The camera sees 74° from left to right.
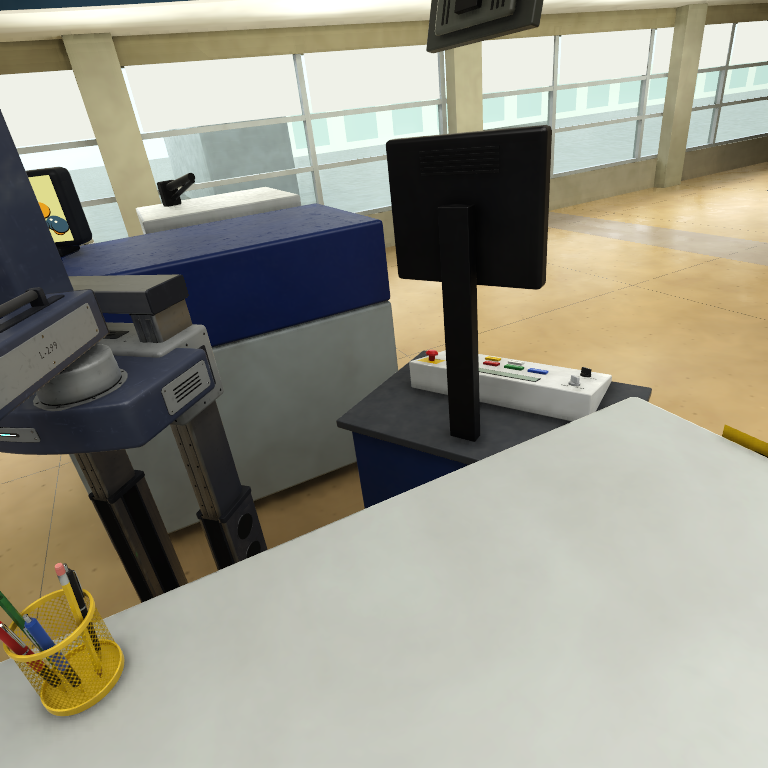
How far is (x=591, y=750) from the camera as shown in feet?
1.48

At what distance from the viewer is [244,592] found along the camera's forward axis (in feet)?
2.13

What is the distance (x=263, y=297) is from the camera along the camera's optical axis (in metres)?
2.15

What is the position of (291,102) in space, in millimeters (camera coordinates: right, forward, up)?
(-1126, 6201, 3428)

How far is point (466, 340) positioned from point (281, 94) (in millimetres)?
6036

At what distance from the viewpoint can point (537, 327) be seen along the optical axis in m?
4.29

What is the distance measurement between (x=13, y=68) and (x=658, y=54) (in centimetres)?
910.6

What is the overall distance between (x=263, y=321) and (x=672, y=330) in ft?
10.77

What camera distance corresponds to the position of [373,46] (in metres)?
6.36

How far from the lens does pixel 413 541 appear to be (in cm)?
69.4

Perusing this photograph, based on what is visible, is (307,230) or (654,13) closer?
(307,230)

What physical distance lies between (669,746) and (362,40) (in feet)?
24.31

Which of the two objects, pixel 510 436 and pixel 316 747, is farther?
pixel 510 436

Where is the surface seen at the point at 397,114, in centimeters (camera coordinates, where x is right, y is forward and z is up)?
(103.6, 3909.2, 2068.8)

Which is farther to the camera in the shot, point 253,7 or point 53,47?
point 53,47

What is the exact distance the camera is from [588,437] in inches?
33.79

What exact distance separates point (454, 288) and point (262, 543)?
33.49 inches

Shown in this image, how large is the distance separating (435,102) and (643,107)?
412.4 centimetres

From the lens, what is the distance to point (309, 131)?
21.077 feet

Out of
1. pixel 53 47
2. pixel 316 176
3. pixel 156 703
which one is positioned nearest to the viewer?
pixel 156 703

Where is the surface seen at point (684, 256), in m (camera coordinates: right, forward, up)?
(3.284, 5.566, 1.393)

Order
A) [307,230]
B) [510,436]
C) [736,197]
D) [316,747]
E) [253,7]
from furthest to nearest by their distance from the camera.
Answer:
1. [736,197]
2. [253,7]
3. [307,230]
4. [510,436]
5. [316,747]

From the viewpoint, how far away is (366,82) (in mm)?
6500
